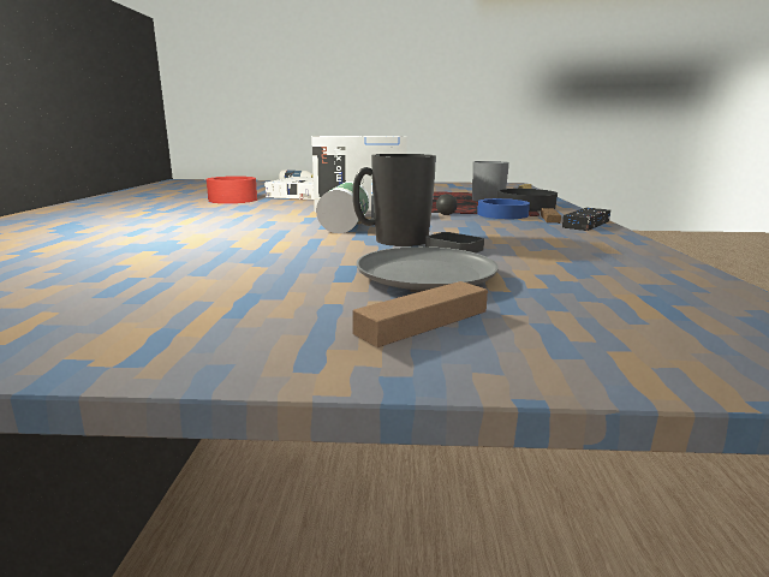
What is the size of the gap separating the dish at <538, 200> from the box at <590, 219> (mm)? 93 mm
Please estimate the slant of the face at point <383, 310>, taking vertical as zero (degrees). 90°
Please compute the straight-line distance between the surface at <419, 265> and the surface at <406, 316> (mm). 206 mm
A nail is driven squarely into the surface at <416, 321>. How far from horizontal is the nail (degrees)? 0°
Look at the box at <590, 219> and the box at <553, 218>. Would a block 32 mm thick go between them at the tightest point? No
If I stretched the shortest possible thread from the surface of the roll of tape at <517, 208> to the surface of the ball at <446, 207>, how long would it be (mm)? 40 mm
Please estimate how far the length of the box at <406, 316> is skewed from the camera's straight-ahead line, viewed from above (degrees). 51°
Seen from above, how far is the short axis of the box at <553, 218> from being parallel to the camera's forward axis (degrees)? 81°
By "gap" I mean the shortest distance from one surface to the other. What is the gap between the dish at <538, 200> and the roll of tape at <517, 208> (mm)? 23 mm
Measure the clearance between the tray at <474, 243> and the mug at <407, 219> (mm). 11 mm
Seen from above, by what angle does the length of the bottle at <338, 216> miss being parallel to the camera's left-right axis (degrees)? 84°
